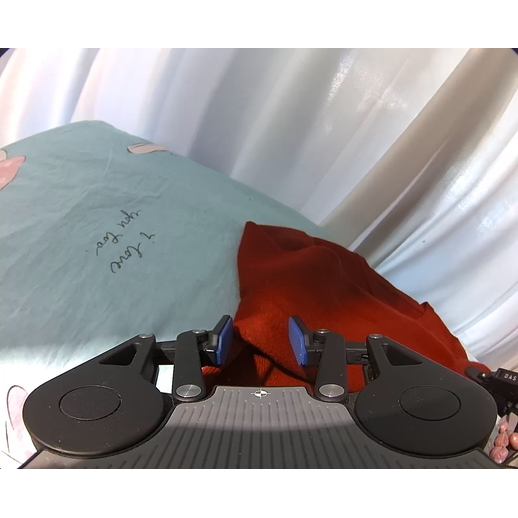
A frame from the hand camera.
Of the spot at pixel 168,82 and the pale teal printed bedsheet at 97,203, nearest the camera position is the pale teal printed bedsheet at 97,203.
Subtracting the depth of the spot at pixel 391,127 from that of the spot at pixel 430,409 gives -212 mm.
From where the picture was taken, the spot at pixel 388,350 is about 79 mm away.
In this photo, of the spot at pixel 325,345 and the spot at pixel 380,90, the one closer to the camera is the spot at pixel 325,345.
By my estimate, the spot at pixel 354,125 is 273 mm from the camera.
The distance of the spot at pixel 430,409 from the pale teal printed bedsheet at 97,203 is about 290 mm.
